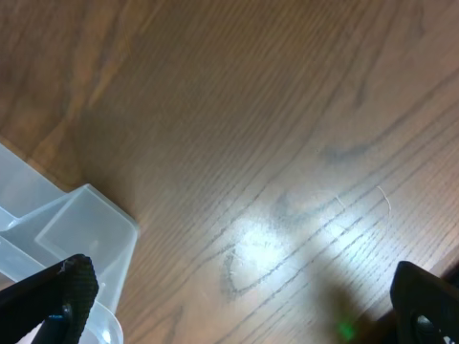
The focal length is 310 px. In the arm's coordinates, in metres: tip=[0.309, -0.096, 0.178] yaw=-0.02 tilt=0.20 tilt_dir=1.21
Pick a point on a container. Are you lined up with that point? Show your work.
Container: pixel (0, 214)
Going straight down, the gripper lands at: (226, 159)
Error right in the picture ≈ -0.133 m
Error up in the picture ≈ -0.012 m
Picture right, in the arm's axes = (cos(yaw), sin(yaw)) = (cos(-0.02), sin(-0.02)) = (1.000, -0.020)
Picture up, in the arm's axes = (-sin(yaw), cos(yaw)) = (0.020, 1.000)
Move = error right × picture right + error up × picture up = -0.133 × (1.000, -0.020) + (-0.012) × (0.020, 1.000) = (-0.133, -0.009) m
Target = tip + move = (0.309, -0.096) + (-0.133, -0.009) = (0.176, -0.105) m
Distance to move = √((-0.133)² + (-0.009)²) = 0.133 m
Lined up (within 0.02 m)? 0.133 ≥ 0.02, so no
